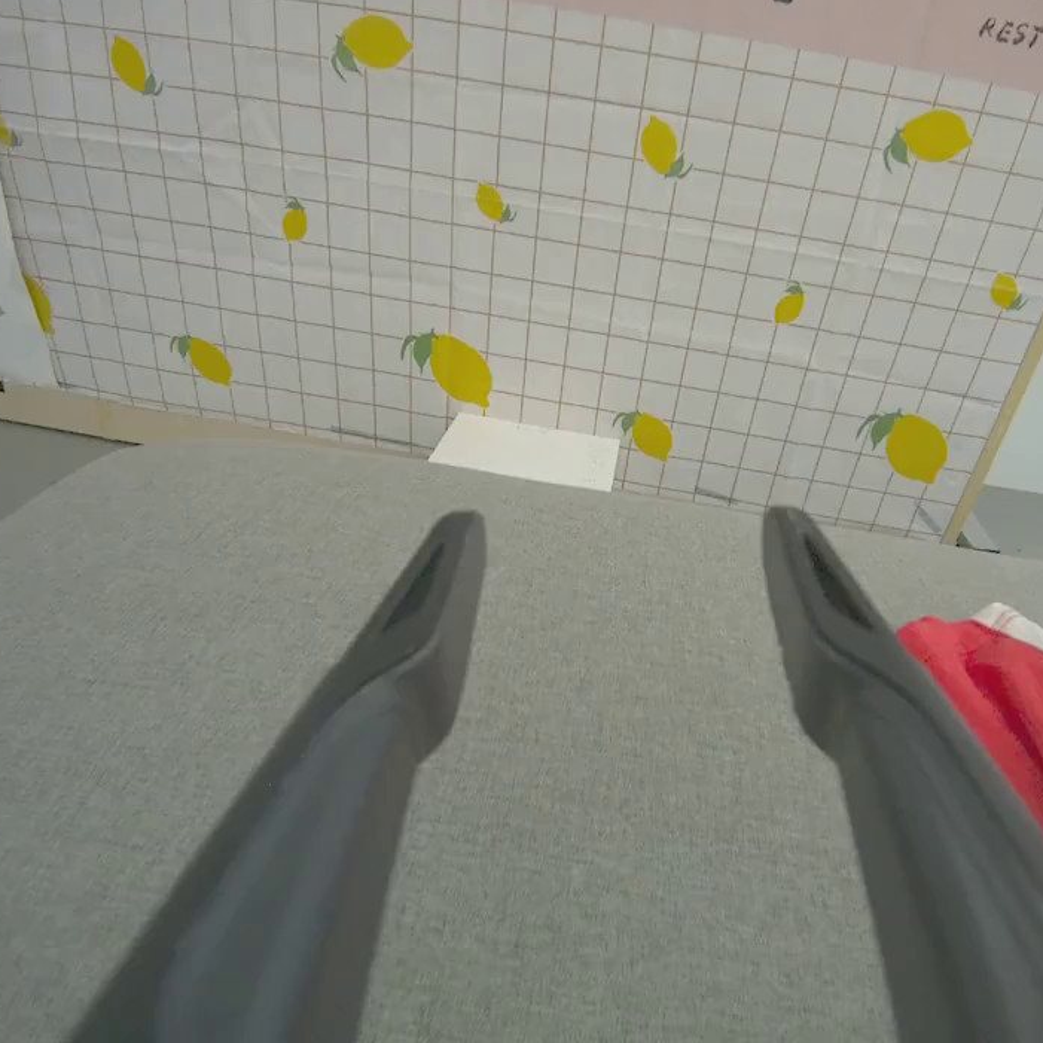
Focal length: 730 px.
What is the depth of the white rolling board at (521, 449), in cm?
92.4
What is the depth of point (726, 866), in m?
0.237
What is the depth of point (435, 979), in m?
0.201
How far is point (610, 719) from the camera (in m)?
0.285
